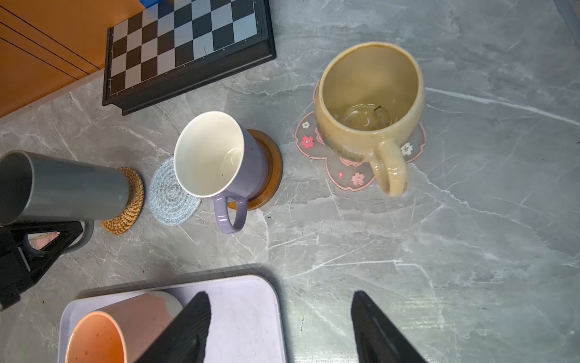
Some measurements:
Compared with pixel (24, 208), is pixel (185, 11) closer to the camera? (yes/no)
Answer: No.
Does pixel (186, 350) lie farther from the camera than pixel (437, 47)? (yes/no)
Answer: No.
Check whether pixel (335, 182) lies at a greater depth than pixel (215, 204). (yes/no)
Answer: Yes.
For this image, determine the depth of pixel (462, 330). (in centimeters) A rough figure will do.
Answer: Maybe 22 cm.
